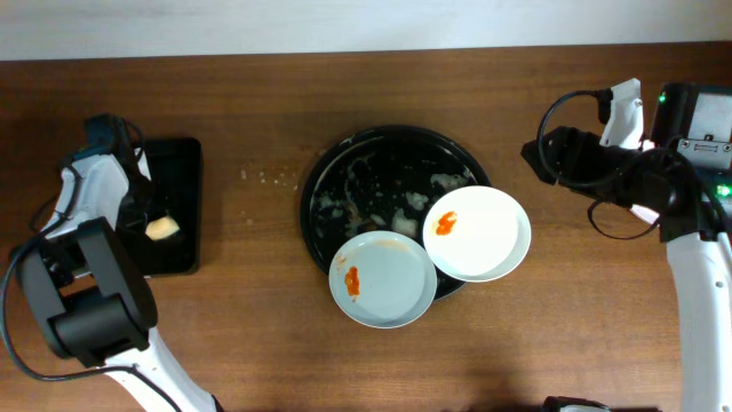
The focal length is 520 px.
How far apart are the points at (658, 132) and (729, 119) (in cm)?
5.9
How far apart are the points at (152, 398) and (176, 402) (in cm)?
3.0
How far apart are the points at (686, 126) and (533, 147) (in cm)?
18.8
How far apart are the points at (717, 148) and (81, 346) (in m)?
0.633
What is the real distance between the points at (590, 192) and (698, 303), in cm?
19.8
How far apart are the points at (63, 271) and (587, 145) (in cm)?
57.3
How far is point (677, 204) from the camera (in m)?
0.444
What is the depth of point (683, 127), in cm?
48.6
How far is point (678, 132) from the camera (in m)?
0.493
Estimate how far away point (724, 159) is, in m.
0.479
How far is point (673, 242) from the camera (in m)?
0.457
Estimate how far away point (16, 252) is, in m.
0.502
